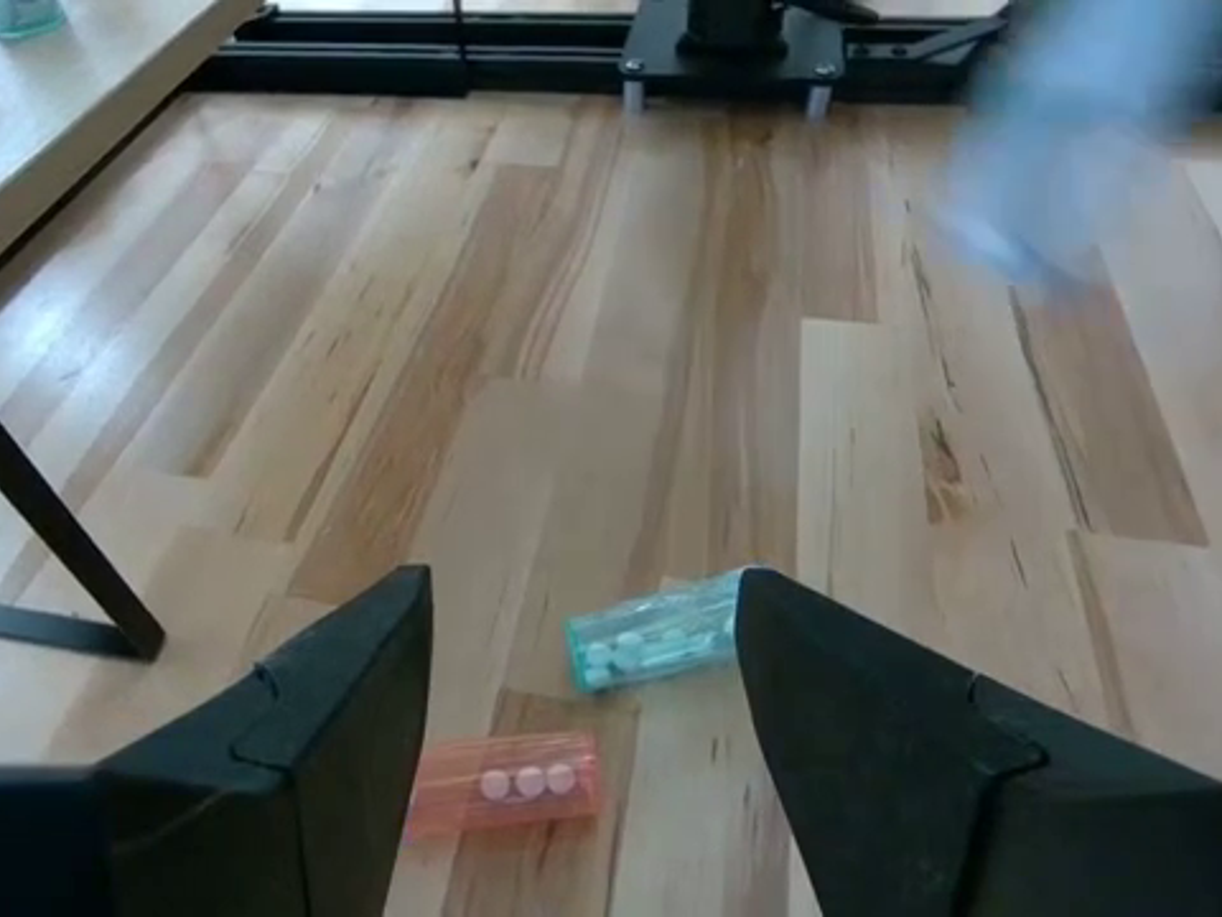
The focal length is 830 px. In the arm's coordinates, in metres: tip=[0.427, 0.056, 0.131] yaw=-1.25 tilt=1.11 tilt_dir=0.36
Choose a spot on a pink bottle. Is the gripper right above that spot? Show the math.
Pink bottle: at (500, 780)
Going straight down, the gripper lands at: (612, 913)
Offset right in the image ~ -0.029 m
Offset up in the image ~ 0.031 m
Image right, in the arm's axes = (cos(yaw), sin(yaw)) = (cos(-1.25), sin(-1.25)) = (0.315, -0.949)
Image up, in the arm's axes = (-sin(yaw), cos(yaw)) = (0.949, 0.315)
Move = offset right * image right + offset up * image up = -0.029 * (0.315, -0.949) + 0.031 * (0.949, 0.315) = (0.020, 0.037) m
New position = tip + move = (0.427, 0.056) + (0.020, 0.037) = (0.447, 0.093) m
Distance to move = sqrt(0.020**2 + 0.037**2) = 0.042 m
Lined up (within 0.02 m)? 0.042 >= 0.02, so no
